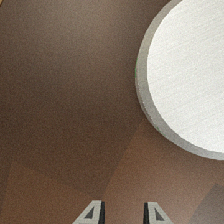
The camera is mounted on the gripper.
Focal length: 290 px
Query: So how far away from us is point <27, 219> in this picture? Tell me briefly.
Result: The camera is 17.2 centimeters from point <27, 219>.
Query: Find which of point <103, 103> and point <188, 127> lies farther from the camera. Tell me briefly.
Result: I'd go with point <103, 103>.
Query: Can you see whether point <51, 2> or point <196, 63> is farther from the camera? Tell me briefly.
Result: Point <51, 2>, I'd say.
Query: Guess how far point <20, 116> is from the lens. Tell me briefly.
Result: Point <20, 116> sits about 17.2 centimeters away.
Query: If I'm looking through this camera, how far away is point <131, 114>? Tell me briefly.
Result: Estimated at 17.0 centimeters.
